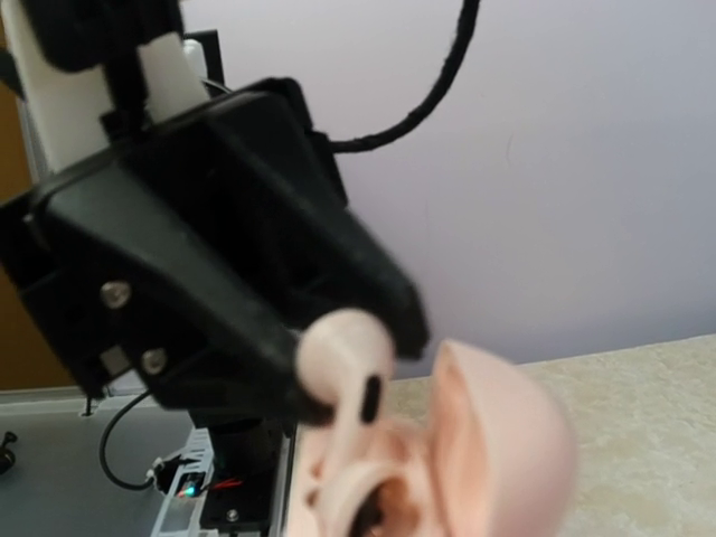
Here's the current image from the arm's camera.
(1) Roughly how far is the spot at (293, 465) from the spot at (413, 231) in the actual scene?
Solution: Roughly 13.5 inches in a straight line.
(2) Which object has the greater depth, the spot at (558, 54) or the spot at (358, 290)?
Solution: The spot at (558, 54) is the more distant one.
(3) Could you check if the spot at (601, 412) is closer to the camera than 20 inches? Answer yes or no.
Solution: no
(4) Of the spot at (585, 303) and the spot at (496, 52), which one is farther from the camera?
Solution: That would be the spot at (585, 303).
(5) Which one is more in the foreground, the spot at (413, 231) or the spot at (293, 465)?
Solution: That would be the spot at (293, 465).
(6) Based on this photo, what's the distance between the spot at (496, 52) and the spot at (601, 412)?
Solution: About 18.2 inches.
(7) How far would I have to move to get from the spot at (585, 303) to the spot at (558, 54) in a straight line?
Solution: ~14.0 inches
